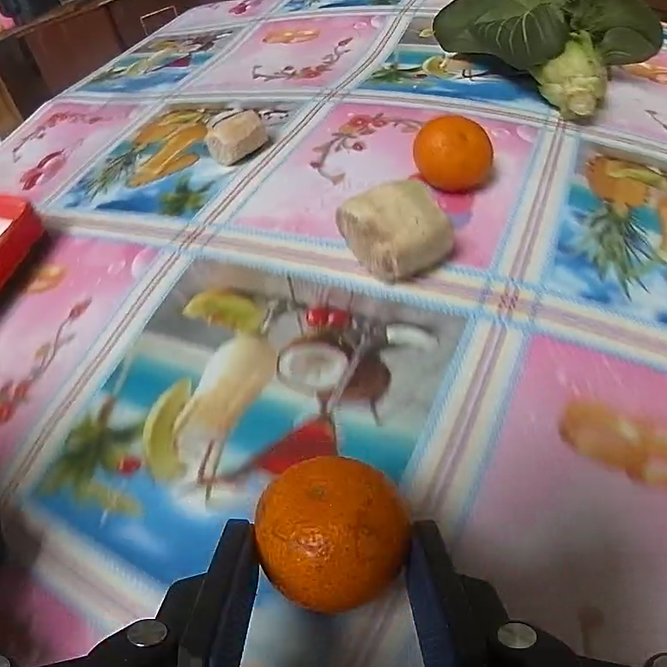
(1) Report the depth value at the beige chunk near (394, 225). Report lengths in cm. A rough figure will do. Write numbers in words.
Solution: seventeen centimetres
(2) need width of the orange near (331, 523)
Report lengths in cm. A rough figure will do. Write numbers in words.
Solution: three centimetres
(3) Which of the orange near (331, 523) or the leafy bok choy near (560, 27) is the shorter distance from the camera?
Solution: the orange
